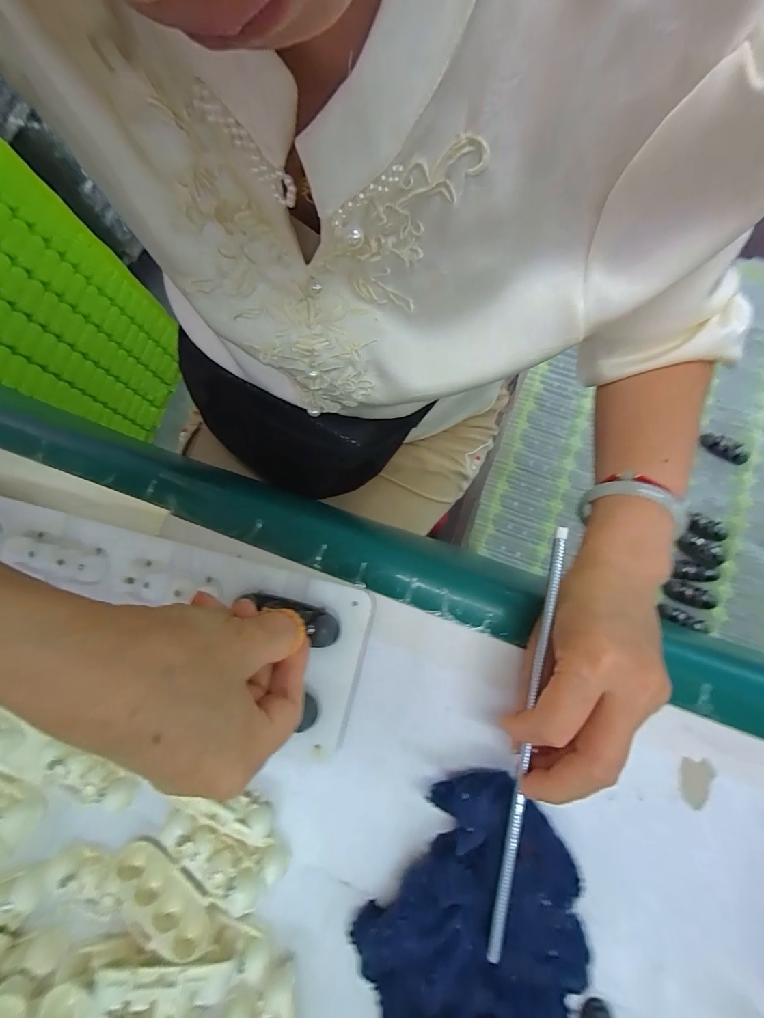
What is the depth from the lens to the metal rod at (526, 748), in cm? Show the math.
Edges: (562, 527), (492, 963)
Real size across the line of sight ≈ 23.6 cm
Size in the image = √((562 - 492)² + (963 - 527)²) = 442 px
Focal length ≈ 390 px
Depth = focal length · real size / size in the image = 390 · 23.6 / 442 = 20.8 cm
